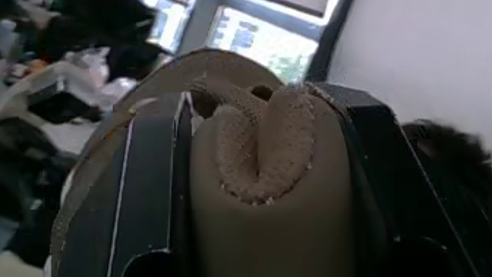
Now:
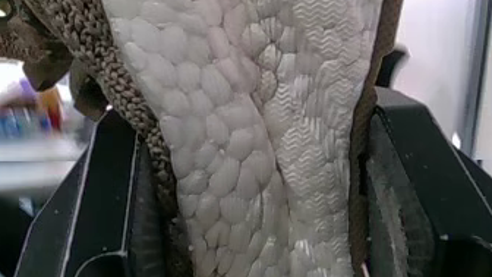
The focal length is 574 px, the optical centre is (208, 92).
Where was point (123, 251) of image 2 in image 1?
on the gripper
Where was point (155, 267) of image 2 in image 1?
on the gripper
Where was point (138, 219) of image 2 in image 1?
on the gripper
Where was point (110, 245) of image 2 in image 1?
on the gripper
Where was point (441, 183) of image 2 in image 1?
on the gripper
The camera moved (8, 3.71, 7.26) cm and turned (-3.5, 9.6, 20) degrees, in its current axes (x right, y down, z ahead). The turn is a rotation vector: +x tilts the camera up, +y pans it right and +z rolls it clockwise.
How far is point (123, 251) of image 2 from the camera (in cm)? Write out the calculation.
Same point in image 1: it moves with the camera, so can't triangulate
Estimated depth: about 6.2 cm
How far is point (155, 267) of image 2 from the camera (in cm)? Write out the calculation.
Same point in image 1: it moves with the camera, so can't triangulate
Estimated depth: about 7.4 cm
